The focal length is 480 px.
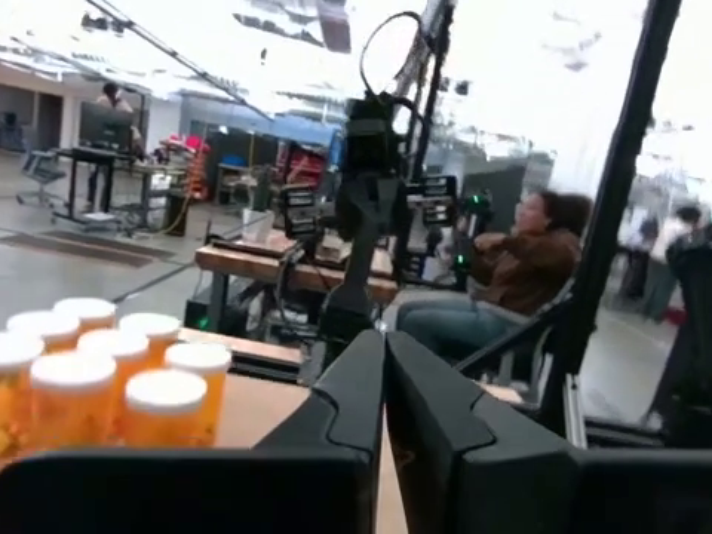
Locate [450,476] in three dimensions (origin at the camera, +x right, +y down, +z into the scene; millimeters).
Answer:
(12, 27, 61)

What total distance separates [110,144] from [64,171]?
0.698 m

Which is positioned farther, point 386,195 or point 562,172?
point 562,172

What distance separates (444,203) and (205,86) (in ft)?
17.740

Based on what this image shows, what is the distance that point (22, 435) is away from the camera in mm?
290

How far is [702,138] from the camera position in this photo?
4.098m

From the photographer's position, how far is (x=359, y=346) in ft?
0.304

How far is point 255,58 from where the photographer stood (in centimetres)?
519.0

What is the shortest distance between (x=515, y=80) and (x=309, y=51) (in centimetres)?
218.5

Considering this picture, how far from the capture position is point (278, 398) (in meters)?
0.423

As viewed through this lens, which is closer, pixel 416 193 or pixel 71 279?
pixel 416 193

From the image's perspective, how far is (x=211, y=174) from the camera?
546.9 centimetres

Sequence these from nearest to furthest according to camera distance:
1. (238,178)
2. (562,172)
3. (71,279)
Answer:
1. (71,279)
2. (562,172)
3. (238,178)

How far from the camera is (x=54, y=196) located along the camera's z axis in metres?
5.599

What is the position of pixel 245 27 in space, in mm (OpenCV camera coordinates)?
(-1175, -2544, 5071)

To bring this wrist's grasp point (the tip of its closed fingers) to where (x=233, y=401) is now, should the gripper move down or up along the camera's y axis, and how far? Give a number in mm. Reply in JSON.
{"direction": "down", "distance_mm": 94}

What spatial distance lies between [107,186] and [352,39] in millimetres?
3257

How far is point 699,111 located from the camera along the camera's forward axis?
407.3 centimetres

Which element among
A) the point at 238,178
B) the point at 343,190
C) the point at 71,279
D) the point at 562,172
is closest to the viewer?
the point at 343,190

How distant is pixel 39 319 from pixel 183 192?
553.1 cm

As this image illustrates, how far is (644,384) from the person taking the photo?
3.764 metres

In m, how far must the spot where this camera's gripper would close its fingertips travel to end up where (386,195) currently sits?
0.392

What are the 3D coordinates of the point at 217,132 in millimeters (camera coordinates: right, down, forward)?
(-1567, -1514, 5393)

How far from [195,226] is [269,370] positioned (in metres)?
5.162

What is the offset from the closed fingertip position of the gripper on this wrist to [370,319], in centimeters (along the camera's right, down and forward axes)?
(1.4, 6.4, 65.4)

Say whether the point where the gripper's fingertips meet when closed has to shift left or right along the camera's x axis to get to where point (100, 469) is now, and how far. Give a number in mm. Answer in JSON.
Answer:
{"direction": "left", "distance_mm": 26}

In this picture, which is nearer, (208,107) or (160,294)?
(160,294)
